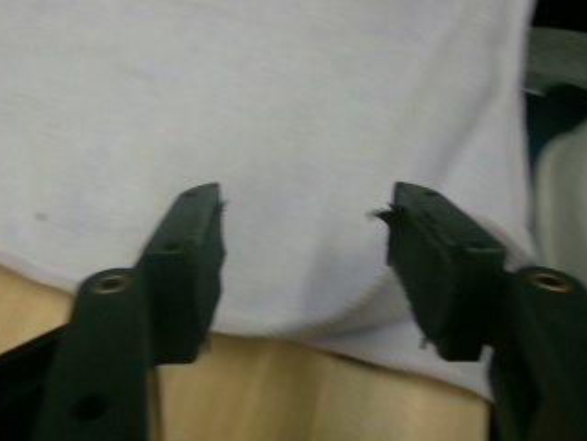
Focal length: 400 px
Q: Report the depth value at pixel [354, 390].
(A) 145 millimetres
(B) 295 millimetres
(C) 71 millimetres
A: (A) 145 millimetres
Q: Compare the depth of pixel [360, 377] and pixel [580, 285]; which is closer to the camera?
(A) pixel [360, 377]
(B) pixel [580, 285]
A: (B) pixel [580, 285]
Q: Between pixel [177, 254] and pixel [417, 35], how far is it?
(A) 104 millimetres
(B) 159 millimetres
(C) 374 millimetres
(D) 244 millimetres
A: (D) 244 millimetres
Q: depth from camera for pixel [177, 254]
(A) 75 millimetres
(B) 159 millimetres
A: (A) 75 millimetres
